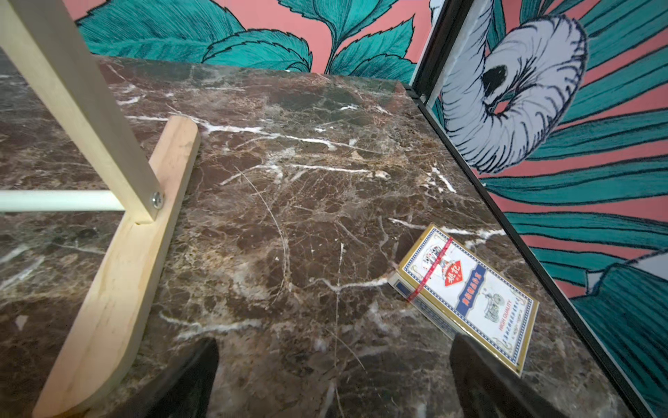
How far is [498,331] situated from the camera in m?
0.14

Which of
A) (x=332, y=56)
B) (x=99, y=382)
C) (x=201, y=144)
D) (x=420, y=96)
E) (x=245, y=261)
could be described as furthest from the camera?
(x=420, y=96)

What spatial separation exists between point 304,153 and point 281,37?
0.742 ft

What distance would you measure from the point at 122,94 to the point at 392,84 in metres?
0.36

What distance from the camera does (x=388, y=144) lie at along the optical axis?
0.28 metres

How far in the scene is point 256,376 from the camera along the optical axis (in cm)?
12.7

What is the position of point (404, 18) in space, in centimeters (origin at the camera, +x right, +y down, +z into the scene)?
(11.4, -28.5, 36.3)

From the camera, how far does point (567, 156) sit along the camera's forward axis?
25.1 cm

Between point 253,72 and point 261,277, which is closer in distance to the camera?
point 261,277

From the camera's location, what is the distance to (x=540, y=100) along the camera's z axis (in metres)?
0.28

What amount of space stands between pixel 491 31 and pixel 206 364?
0.48 m

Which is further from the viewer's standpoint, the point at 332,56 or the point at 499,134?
the point at 332,56

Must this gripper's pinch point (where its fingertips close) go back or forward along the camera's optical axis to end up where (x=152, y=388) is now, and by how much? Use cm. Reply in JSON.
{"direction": "back", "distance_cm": 2.8}

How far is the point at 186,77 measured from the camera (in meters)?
0.29

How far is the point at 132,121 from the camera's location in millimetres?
227

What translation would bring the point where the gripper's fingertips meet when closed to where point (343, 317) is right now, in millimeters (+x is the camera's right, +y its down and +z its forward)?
(8, 11, 57)

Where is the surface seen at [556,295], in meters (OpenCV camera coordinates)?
(0.185, 0.061, 0.190)

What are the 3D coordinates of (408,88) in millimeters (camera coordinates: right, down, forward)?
(131, -200, 395)

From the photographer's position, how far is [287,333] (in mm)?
142

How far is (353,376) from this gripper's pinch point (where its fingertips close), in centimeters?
5.4

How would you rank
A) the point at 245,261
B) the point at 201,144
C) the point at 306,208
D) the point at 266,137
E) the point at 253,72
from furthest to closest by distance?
the point at 253,72, the point at 266,137, the point at 201,144, the point at 306,208, the point at 245,261

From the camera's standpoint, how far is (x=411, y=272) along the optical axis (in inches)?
6.32

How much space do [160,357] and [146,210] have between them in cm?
8.2

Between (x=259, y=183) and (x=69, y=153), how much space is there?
149 millimetres

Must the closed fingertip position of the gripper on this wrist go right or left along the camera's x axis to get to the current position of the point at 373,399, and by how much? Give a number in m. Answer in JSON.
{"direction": "right", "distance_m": 0.023}

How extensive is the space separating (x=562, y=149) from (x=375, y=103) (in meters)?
0.22

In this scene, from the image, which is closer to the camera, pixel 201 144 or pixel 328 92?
pixel 201 144
